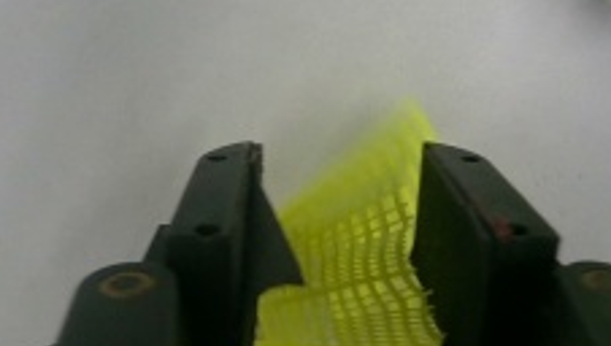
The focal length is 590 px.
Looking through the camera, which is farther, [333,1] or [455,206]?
[333,1]

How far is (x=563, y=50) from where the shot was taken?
0.428ft

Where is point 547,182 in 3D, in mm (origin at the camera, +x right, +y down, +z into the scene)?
(57, 2, 137)

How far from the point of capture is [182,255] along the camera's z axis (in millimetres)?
78

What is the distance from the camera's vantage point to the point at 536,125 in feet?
0.440

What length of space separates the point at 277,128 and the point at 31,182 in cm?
5.8

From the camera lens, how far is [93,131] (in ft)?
0.439

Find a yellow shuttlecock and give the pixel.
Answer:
[374,312]

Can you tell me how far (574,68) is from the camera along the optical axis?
13.1cm

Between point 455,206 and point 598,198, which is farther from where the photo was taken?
point 598,198

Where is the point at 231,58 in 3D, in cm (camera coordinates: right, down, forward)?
(-1.6, -2.5, 13.1)

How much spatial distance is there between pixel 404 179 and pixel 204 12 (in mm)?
56

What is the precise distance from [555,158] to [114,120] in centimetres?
10.1

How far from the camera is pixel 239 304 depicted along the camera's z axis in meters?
0.081

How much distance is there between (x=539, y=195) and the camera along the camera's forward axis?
0.138 m

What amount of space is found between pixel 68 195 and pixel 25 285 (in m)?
0.026

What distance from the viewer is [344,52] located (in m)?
0.130
